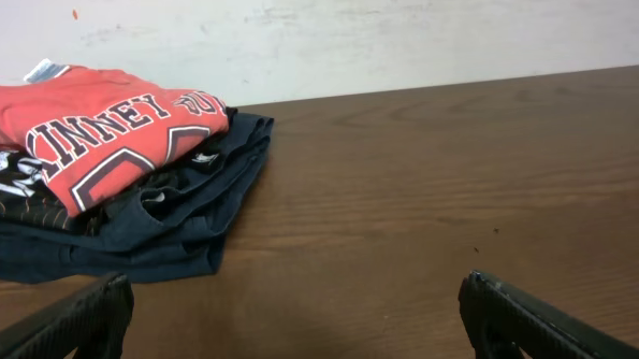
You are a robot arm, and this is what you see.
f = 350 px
| the fabric seen at [105, 126] lateral offset | 0.16 meters to the left. |
| gripper advance to level with the fabric seen at [105, 126] | 0.21 meters. |
